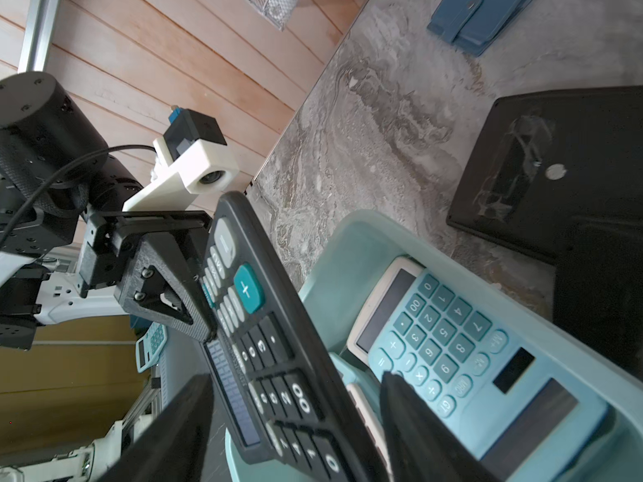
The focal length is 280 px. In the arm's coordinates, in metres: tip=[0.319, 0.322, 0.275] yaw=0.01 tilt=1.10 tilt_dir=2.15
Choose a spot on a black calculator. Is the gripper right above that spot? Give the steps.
Black calculator: at (312, 433)
Spot straight below the gripper: (303, 388)
Gap right in the picture ≈ -0.005 m, ignoring height (the point only appears right of the landing spot because of the viewpoint)
Gap up in the picture ≈ -0.015 m
Picture right, in the arm's axes = (cos(yaw), sin(yaw)) = (cos(0.01), sin(0.01)) = (1.000, 0.010)
Picture up, in the arm's axes = (-sin(yaw), cos(yaw)) = (-0.010, 1.000)
Move = gap right × picture right + gap up × picture up = -0.005 × (1.000, 0.010) + (-0.015) × (-0.010, 1.000) = (-0.005, -0.015) m
Goal = tip + move = (0.319, 0.322) + (-0.005, -0.015) = (0.314, 0.307) m
Length of the move = √((-0.005)² + (-0.015)²) = 0.016 m
Lined up (within 0.02 m)? 0.016 < 0.02, so yes
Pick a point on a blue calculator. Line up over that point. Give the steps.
Blue calculator: at (517, 408)
Spot straight below the gripper: (303, 388)
Gap right in the picture ≈ 0.021 m
Gap up in the picture ≈ -0.023 m
Picture right, in the arm's axes = (cos(yaw), sin(yaw)) = (cos(0.01), sin(0.01)) = (1.000, 0.010)
Picture up, in the arm's axes = (-sin(yaw), cos(yaw)) = (-0.010, 1.000)
Move = gap right × picture right + gap up × picture up = 0.021 × (1.000, 0.010) + (-0.023) × (-0.010, 1.000) = (0.021, -0.023) m
Goal = tip + move = (0.319, 0.322) + (0.021, -0.023) = (0.340, 0.299) m
Length of the move = √(0.021² + (-0.023)²) = 0.031 m
Lined up before moving (within 0.02 m)? 0.031 ≥ 0.02, so no
